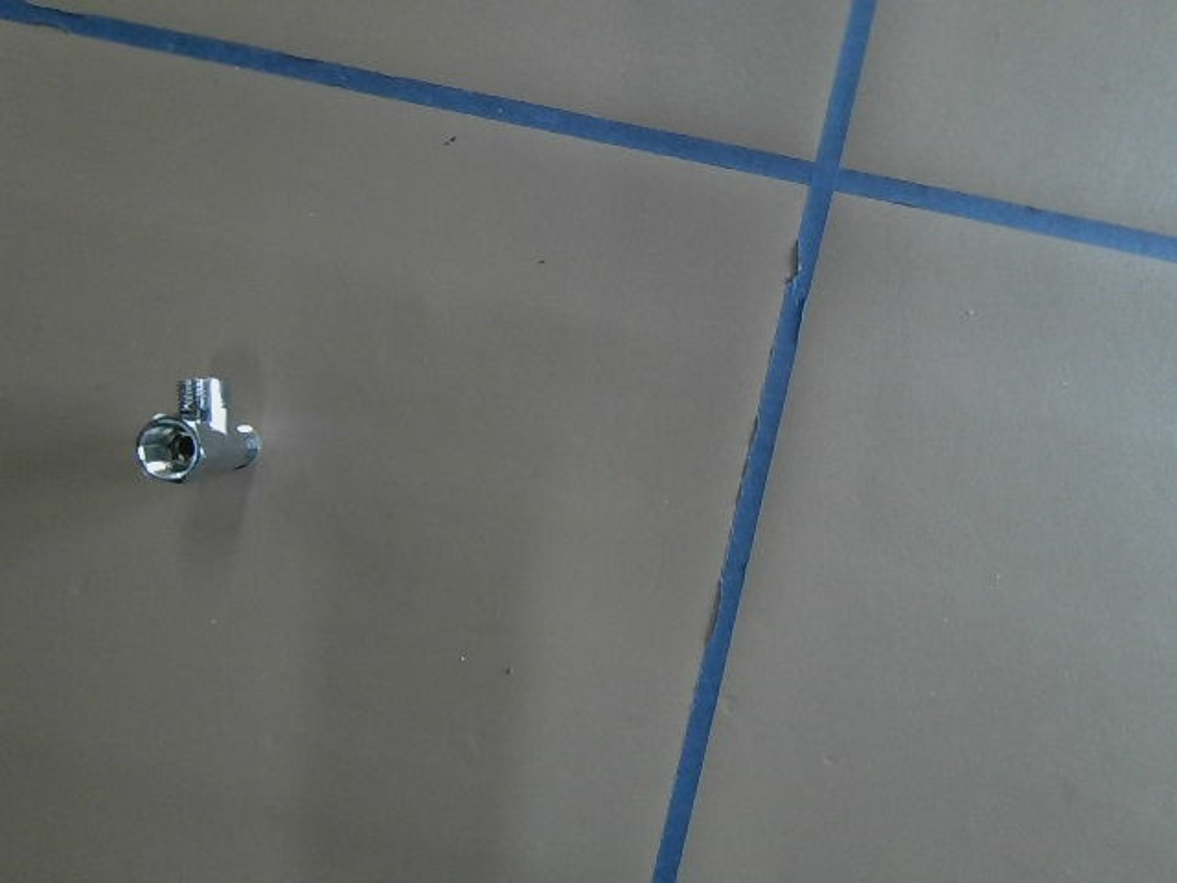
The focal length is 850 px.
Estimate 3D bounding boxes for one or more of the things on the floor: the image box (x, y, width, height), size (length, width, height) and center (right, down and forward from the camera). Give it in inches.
- chrome metal pipe fitting: [136, 377, 125, 107], [1.5, 1.1, 2.1], [-6.1, -0.2, 13.6] in

